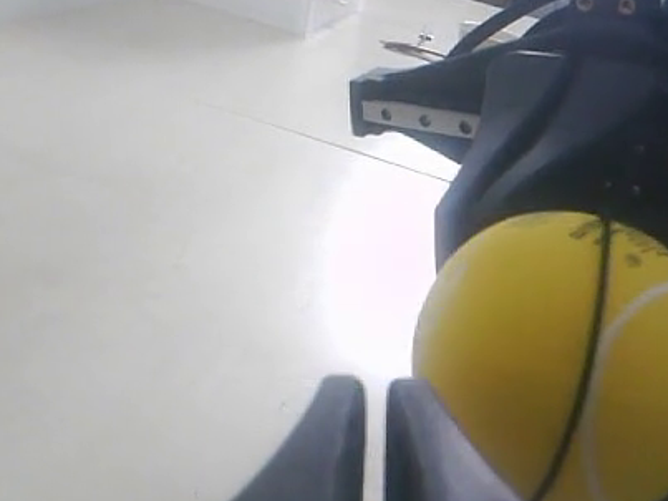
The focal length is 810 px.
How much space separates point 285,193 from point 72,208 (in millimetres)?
179

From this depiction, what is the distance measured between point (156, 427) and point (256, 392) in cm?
6.1

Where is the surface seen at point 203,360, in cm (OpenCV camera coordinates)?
(-7.5, 6.3, 47.3)

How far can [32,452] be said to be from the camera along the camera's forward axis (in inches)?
15.30

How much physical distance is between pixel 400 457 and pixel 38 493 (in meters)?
0.317

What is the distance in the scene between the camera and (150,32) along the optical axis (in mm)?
1078

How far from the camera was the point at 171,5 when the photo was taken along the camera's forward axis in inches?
48.61

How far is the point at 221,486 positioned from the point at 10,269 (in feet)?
0.718

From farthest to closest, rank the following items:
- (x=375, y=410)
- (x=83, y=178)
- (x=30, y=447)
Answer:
(x=83, y=178), (x=30, y=447), (x=375, y=410)

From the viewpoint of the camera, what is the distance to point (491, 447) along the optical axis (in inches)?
5.97

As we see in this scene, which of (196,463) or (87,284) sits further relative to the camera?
(87,284)

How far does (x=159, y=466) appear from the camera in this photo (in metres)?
0.394

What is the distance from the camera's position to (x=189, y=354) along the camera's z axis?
477 mm

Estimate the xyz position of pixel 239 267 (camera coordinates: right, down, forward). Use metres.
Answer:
(-0.066, 0.012, 0.576)

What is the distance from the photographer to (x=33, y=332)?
46.7 cm

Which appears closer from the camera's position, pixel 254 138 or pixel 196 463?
pixel 196 463

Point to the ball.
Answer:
(569, 369)

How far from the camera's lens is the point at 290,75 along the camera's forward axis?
103.9 cm
